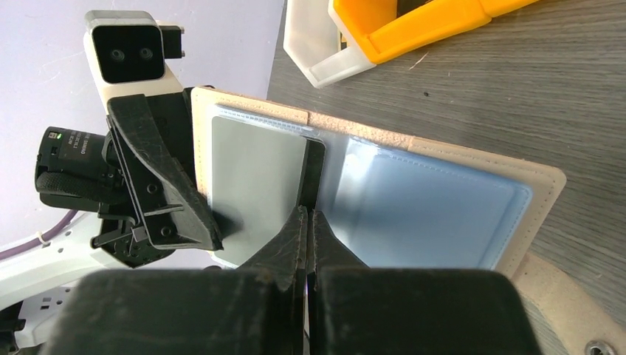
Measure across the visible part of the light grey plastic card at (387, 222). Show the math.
True span ≈ 13.0 cm
Edges: (211, 181), (503, 249)
Span in pixels = √((503 - 211)² + (249 - 181)²) = 300 px
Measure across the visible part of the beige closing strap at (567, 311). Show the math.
True span ≈ 2.9 cm
Edges: (552, 328), (586, 293)
Span in pixels = √((586 - 552)² + (328 - 293)²) = 49 px
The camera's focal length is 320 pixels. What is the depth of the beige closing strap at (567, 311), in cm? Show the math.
Depth = focal length · true span / span in pixels = 320 · 2.9 / 49 = 18.9 cm
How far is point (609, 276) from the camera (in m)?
0.17
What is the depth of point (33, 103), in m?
0.58
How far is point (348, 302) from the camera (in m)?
0.03
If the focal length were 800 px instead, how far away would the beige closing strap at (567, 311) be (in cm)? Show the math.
Depth = focal length · true span / span in pixels = 800 · 2.9 / 49 = 47.3 cm
